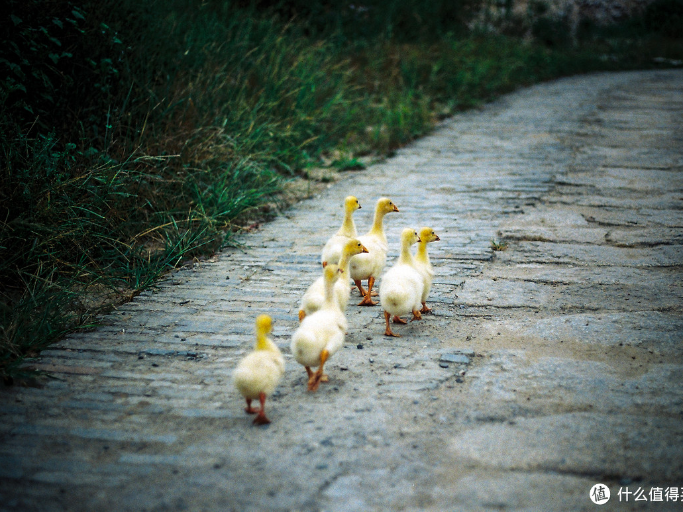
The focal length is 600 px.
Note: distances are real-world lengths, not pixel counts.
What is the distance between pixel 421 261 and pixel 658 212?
2698 mm

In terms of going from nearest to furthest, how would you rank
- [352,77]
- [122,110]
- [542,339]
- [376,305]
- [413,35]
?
[542,339], [376,305], [122,110], [352,77], [413,35]

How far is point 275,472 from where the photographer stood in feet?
7.26

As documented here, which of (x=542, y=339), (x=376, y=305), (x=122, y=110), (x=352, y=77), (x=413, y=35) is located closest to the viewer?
(x=542, y=339)

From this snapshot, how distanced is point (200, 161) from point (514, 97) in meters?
7.91

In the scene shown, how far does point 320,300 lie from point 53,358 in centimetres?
142

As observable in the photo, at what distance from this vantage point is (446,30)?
14378 mm

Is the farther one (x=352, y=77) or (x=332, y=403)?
(x=352, y=77)

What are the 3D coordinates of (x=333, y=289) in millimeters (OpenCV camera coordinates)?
(-40, 168, 3031)

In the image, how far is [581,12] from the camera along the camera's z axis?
64.6 feet

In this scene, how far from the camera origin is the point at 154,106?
220 inches

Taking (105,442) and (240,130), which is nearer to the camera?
(105,442)

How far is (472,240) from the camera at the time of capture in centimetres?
482

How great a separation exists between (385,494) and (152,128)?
15.8 ft

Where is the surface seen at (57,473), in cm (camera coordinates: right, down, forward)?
(-106, 81, 224)

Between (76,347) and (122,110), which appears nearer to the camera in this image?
(76,347)

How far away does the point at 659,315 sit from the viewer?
3.39m

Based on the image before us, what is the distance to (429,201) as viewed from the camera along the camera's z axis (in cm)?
584

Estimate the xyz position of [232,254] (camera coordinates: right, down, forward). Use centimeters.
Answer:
(-88, -2, 482)

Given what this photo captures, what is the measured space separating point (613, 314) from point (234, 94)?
5.24 m

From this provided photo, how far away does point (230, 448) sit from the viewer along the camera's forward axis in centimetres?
237

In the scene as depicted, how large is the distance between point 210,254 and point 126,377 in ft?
6.44

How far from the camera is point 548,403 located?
103 inches
